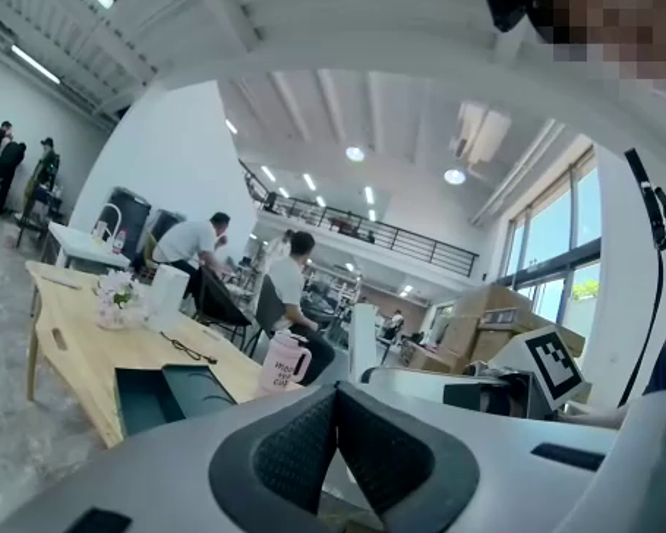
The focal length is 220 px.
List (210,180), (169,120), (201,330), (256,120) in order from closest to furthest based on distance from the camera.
(201,330), (169,120), (210,180), (256,120)

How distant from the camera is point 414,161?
5639 millimetres

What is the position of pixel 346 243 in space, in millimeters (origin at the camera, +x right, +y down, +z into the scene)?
(399, -687, 6623)

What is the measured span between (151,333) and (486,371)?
1.023 meters

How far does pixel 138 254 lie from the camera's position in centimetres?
256.6

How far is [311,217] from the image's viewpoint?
6.872 m

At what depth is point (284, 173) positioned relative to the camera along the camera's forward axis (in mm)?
6707

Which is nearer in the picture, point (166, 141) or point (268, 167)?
point (166, 141)

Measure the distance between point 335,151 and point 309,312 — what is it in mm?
5572

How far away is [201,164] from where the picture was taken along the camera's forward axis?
3.394m

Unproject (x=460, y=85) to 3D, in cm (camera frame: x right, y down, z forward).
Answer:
(241.8, -343.6, 320.2)

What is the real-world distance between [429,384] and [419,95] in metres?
5.537

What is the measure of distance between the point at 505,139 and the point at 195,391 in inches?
234.22

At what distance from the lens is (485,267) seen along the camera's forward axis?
526.2 centimetres

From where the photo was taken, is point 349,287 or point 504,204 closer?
point 504,204

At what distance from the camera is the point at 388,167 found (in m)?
6.008

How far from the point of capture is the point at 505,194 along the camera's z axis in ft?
14.230

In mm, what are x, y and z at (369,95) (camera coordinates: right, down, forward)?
(863, -3959, 4396)

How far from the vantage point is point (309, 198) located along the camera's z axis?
689.6 cm

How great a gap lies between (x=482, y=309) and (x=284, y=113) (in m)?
6.396

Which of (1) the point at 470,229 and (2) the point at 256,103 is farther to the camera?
(1) the point at 470,229

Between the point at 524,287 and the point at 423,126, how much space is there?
13.725 feet

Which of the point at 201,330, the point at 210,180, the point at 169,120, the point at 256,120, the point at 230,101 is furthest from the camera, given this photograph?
the point at 256,120
